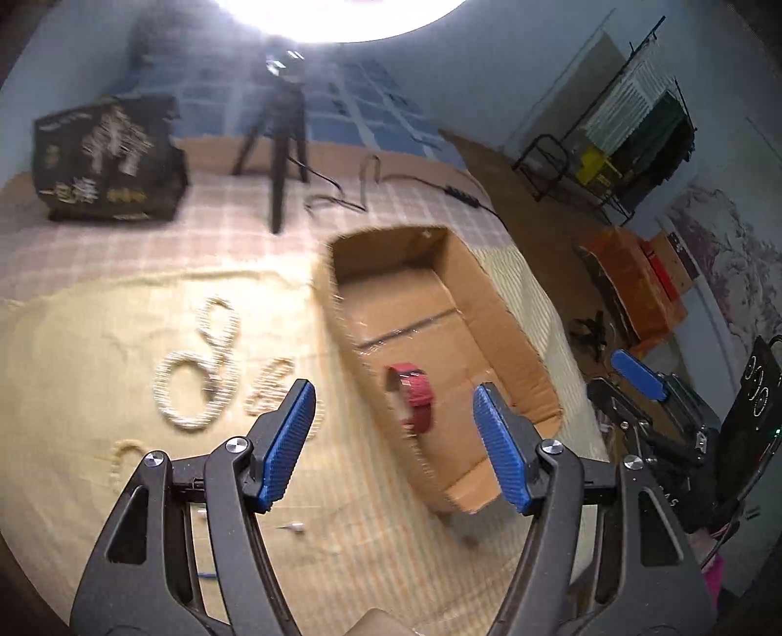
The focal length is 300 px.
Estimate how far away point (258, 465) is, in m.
0.066
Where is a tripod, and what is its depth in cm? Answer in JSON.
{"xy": [283, 113], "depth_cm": 24.9}
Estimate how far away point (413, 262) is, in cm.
37.3
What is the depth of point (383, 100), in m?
0.756
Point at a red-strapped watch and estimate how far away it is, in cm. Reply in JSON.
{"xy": [405, 380], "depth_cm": 22.9}
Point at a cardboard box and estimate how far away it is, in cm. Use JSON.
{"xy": [403, 294], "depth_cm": 34.2}
